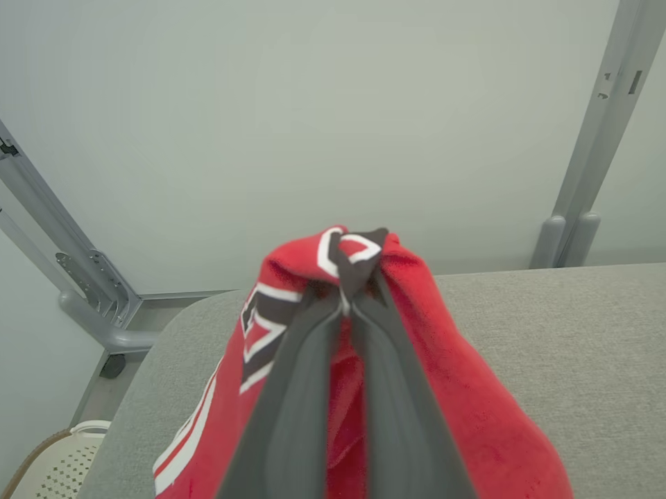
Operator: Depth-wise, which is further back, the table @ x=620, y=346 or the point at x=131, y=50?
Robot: point at x=131, y=50
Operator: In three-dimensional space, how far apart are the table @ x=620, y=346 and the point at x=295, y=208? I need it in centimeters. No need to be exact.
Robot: 52
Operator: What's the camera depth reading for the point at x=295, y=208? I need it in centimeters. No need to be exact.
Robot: 66
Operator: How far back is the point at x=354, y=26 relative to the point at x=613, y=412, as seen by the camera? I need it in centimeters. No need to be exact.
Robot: 19
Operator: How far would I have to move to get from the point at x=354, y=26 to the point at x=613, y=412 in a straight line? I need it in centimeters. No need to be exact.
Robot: 51
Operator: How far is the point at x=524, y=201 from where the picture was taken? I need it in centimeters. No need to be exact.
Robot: 61
